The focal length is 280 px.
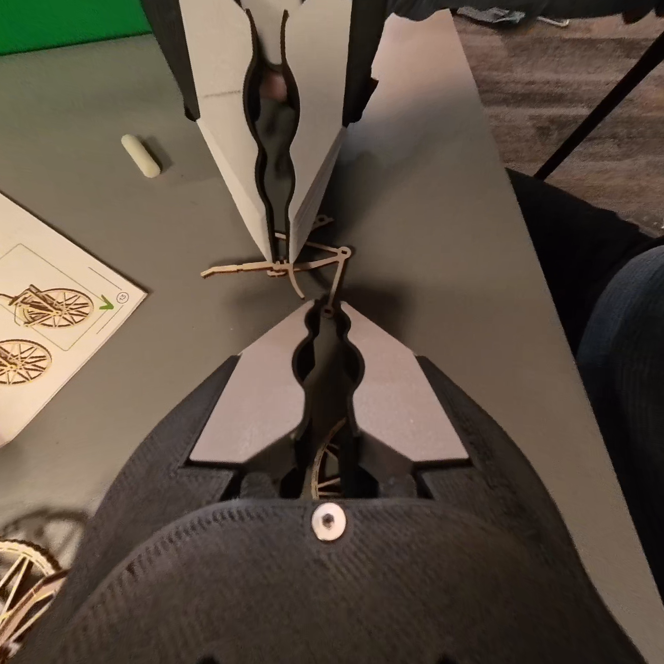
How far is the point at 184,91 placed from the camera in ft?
0.362

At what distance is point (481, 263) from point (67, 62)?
0.309 m

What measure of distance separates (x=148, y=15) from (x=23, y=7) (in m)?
0.166

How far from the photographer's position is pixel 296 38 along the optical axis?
0.350 ft

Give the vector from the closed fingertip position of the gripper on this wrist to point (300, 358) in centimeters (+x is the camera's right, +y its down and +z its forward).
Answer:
(-1.2, 2.5, -5.3)

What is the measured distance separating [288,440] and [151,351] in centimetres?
11.1

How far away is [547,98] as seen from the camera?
1.221 meters

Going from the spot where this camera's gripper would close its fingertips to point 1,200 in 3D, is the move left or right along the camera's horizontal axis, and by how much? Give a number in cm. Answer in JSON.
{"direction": "left", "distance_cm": 18.9}

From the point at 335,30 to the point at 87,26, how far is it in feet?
0.681

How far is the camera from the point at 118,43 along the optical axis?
0.656ft

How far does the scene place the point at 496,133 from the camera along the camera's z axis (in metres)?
1.143

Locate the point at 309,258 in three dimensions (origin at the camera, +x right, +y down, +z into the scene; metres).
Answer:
(-0.013, -0.043, 0.163)

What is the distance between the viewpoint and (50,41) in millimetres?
190

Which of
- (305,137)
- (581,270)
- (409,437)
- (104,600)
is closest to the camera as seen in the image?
(104,600)

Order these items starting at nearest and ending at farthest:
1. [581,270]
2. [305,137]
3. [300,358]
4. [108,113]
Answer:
[300,358]
[305,137]
[108,113]
[581,270]

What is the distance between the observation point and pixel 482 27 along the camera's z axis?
132.7 centimetres

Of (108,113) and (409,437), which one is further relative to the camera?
(108,113)

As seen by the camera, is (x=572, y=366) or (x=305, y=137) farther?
(x=572, y=366)

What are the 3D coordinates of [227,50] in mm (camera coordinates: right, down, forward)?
(-40, -108, 107)

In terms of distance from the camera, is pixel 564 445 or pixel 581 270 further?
pixel 581 270

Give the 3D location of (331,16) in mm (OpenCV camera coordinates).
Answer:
(0, -119, 105)

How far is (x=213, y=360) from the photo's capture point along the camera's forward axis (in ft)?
0.469

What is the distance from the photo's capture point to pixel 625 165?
3.726ft

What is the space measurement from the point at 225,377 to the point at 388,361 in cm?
5.3

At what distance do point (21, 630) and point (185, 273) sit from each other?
150 mm

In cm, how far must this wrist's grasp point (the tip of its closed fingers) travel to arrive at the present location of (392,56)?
21.2

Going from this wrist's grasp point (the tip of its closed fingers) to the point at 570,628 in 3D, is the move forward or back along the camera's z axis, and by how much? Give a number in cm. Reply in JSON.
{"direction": "back", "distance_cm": 11.3}
